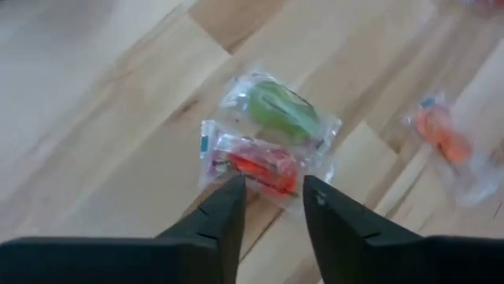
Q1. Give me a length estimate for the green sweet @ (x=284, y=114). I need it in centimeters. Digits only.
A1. 4.9

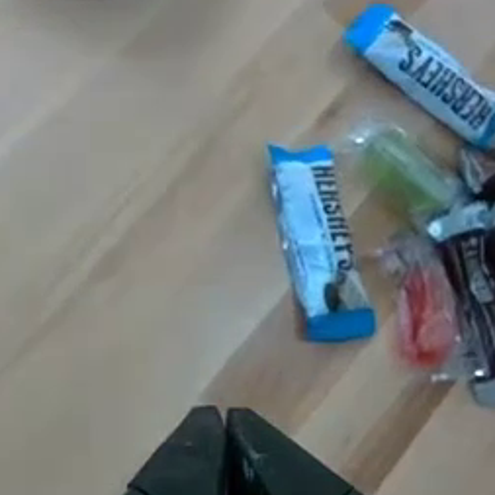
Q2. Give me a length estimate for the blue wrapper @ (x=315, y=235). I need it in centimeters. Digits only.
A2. 9.0

